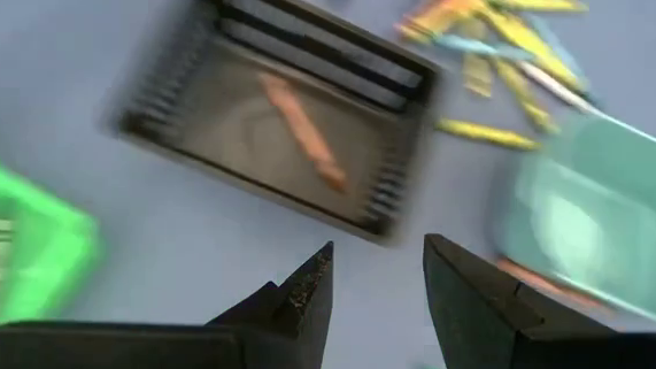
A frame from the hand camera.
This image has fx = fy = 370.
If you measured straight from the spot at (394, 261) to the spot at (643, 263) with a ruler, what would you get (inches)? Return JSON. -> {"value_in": 8.0}
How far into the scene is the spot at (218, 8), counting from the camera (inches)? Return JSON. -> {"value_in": 8.9}
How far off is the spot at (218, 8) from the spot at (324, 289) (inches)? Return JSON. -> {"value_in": 8.0}
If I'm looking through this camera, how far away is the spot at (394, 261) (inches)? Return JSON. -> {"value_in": 9.7}
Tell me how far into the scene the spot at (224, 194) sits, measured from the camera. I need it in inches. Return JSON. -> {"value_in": 9.3}
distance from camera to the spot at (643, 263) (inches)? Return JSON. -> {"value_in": 11.0}
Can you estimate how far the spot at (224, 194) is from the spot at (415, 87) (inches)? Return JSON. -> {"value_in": 5.4}
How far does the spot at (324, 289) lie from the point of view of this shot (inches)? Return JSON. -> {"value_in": 3.3}
